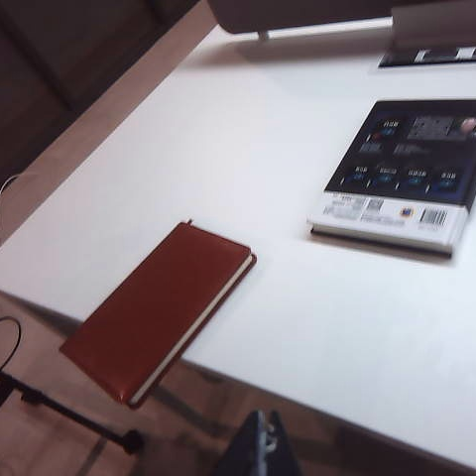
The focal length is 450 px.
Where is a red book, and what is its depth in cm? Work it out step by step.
Location: (159, 308)
Endpoints: (95, 381), (224, 238)
Size in pixels = sqrt((224 - 95)**2 + (381 - 238)**2) = 193 px
Physical size ~ 21.5 cm
Depth = focal length * physical size / size in pixels = 450 * 21.5 / 193 = 50.1 cm
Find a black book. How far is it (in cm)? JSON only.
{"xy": [412, 169], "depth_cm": 54.7}
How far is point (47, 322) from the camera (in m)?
0.84
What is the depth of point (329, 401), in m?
0.42
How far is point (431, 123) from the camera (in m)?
0.59
